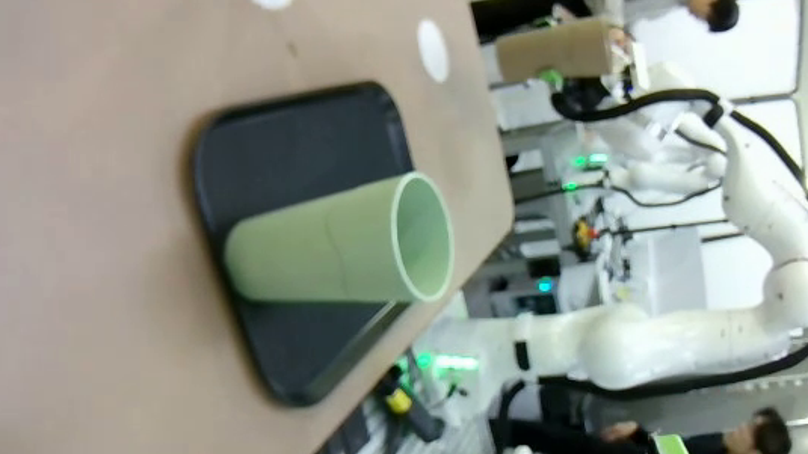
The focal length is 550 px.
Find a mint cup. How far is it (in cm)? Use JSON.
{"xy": [369, 243], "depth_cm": 33.2}
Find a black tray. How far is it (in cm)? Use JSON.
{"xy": [268, 156], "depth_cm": 45.3}
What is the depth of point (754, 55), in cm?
325.9
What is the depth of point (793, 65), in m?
3.243
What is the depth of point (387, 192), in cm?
33.9
